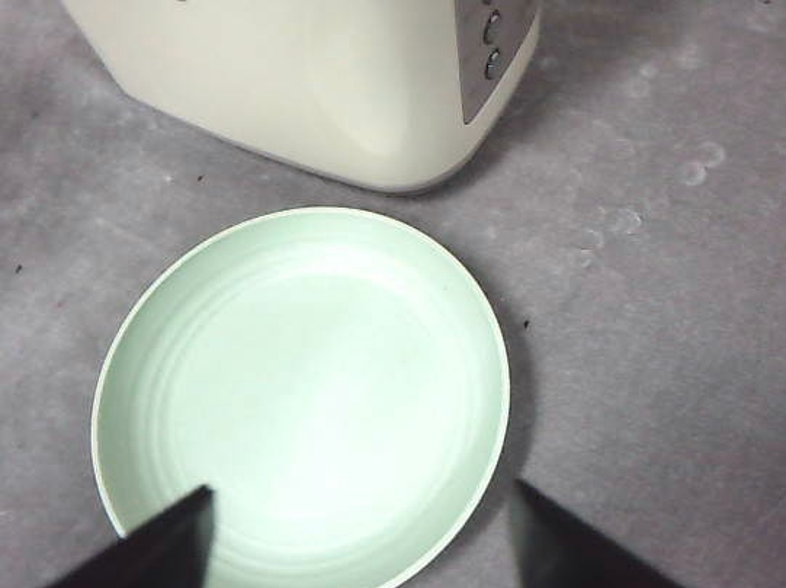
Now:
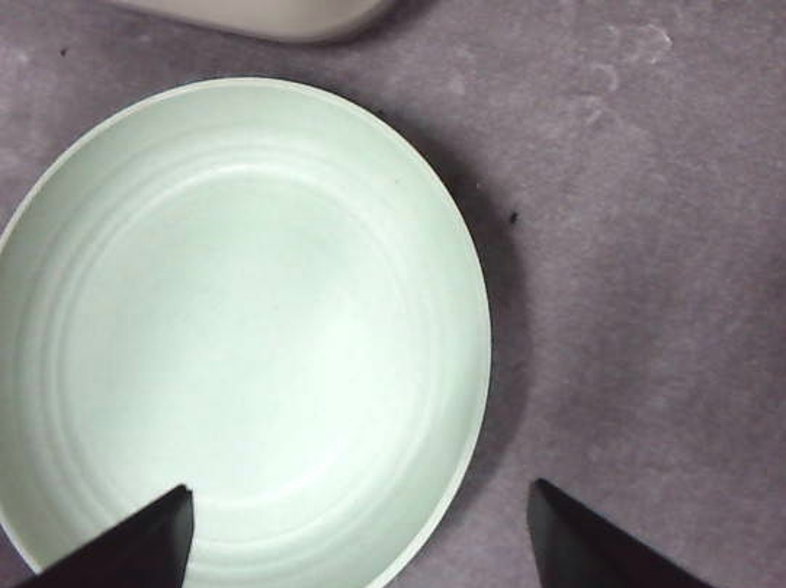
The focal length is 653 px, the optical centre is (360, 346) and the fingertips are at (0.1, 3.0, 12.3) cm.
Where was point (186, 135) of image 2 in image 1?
[292, 242]
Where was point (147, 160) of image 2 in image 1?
[260, 256]
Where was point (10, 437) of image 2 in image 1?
[120, 447]
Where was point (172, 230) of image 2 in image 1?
[269, 307]
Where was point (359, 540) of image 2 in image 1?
[393, 549]
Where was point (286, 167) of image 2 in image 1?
[362, 273]
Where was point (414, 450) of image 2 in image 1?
[442, 483]
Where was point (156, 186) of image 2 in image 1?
[263, 275]
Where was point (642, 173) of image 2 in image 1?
[619, 303]
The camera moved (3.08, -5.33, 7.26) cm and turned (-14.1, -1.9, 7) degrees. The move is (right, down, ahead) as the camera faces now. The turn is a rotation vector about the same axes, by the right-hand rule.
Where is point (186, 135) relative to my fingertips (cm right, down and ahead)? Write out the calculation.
Match in image 1: (292, 242)
Lens distortion: small
Without the rotation = (292, 242) rotated by (14.1, 1.9, -7) degrees = (286, 77)
Parallax in x = 286 - 186 = 100 px
Pixels from centre = 286 - 360 = -74 px
Depth = (focal length * move right - pixels from centre * move ahead) / parallax = (653 * 3.08 - (-74) * 7.26) / 100 = (2011.24 - (-537.24)) / 100 = 2548.48 / 100 = 25.5 cm
Right of the camera = (x - centre x) * depth / focal length = (186 - 360) * 25.5 / 653 = -6.8 cm
Down from the camera = (y - centre y) * depth / focal length = (135 - 346) * 25.5 / 653 = -8.2 cm
Offset = (right, down, depth) - fingertips = (-6.8, -8.2, 25.5) - (0.1, 3.0, 12.3) = (-6.9, -11.2, 13.2) cm
Between the fingers? no
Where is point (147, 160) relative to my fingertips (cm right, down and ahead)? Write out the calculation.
Match in image 1: (260, 256)
Lens distortion: small
Without the rotation = (260, 256) rotated by (14.1, 1.9, -7) degrees = (255, 97)
Parallax in x = 255 - 147 = 108 px
Pixels from centre = 255 - 360 = -105 px
Depth = (focal length * move right - pixels from centre * move ahead) / parallax = (653 * 3.08 - (-105) * 7.26) / 108 = (2011.24 - (-762.3)) / 108 = 2773.54 / 108 = 25.7 cm
Right of the camera = (x - centre x) * depth / focal length = (147 - 360) * 25.7 / 653 = -8.4 cm
Down from the camera = (y - centre y) * depth / focal length = (160 - 346) * 25.7 / 653 = -7.3 cm
Offset = (right, down, depth) - fingertips = (-8.4, -7.3, 25.7) - (0.1, 3.0, 12.3) = (-8.5, -10.3, 13.4) cm
Between the fingers? no
